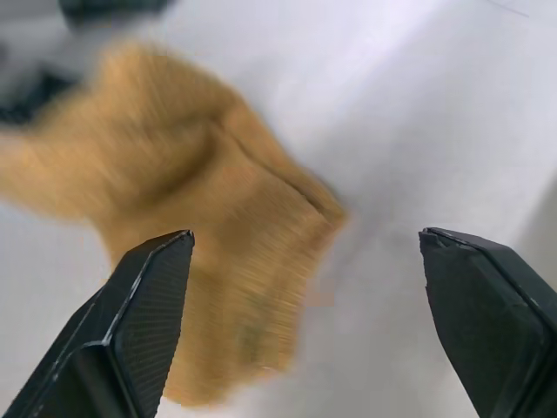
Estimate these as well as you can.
Input: Any idea how far the point at (264, 155) is from the point at (349, 216), in cm? Tell me briefly.
Output: The 3D distance between the point at (264, 155) and the point at (349, 216) comes to 5.0 cm.
Input: How far is the point at (339, 62) from me, looking through this camera, in cm? Tell me briefly.
Output: The point at (339, 62) sits 19.7 cm from the camera.
Input: camera distance: the point at (312, 117) less than the point at (349, 216)? (yes/no)
Output: No
Input: The point at (473, 270) is how far from the camera, in cm? Tell me briefly.
Output: Relative to the camera, the point at (473, 270) sits at a depth of 7.2 cm.
Input: Work out how far the point at (264, 155) is from the camera's viewpoint. Report lengths in cm. Tell me briefly.
Output: The point at (264, 155) has a depth from the camera of 16.4 cm.
Input: Determine whether the point at (271, 201) is positioned at a distance of less than 40 cm from the camera. (yes/no)
Output: Yes
Input: From where this photo was taken, how far away is the point at (322, 266), in cm? Tell me briefly.
Output: The distance between the lens and the point at (322, 266) is 13.5 cm.
